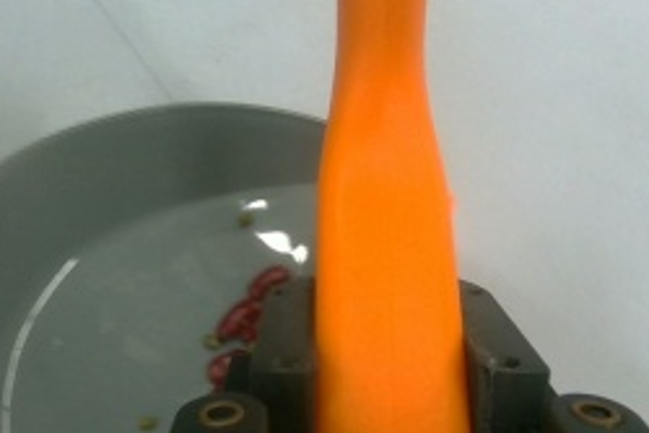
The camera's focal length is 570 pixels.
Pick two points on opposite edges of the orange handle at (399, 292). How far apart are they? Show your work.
Physical span: about 2.2 cm
Opposite edges: (318, 292), (458, 292)
Span in the image = 458 - 318 = 140 px
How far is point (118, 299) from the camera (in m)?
0.198
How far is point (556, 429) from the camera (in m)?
0.069
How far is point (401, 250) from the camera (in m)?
0.091
